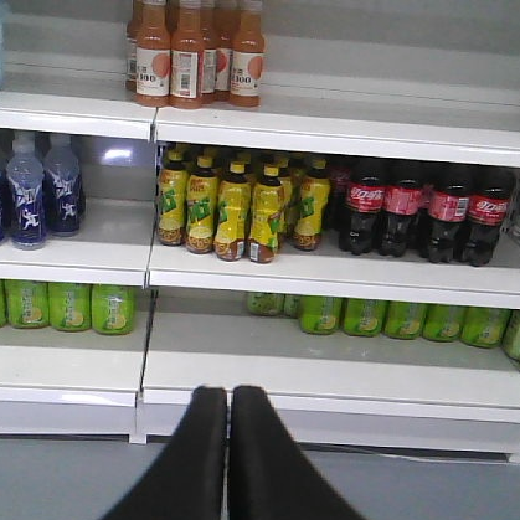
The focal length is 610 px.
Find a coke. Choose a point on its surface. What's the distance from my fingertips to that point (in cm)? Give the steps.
Where the fingertips would meet: pixel (230, 429), depth ≈ 12.0 cm
Coke: pixel (367, 185), depth ≈ 130.6 cm
Ahead = object depth − fingertip depth = 130.6 − 12.0 = 118.6 cm
Right of the fingertips ≈ 29.4 cm
Down from the fingertips ≈ -22.4 cm
Straight-line distance = √(ahead² + right² + down²) = √(118.6² + 29.4² + (-22.4)²) = 124.2 cm
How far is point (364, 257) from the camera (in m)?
1.37
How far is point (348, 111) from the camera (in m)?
1.31
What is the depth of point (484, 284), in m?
1.31
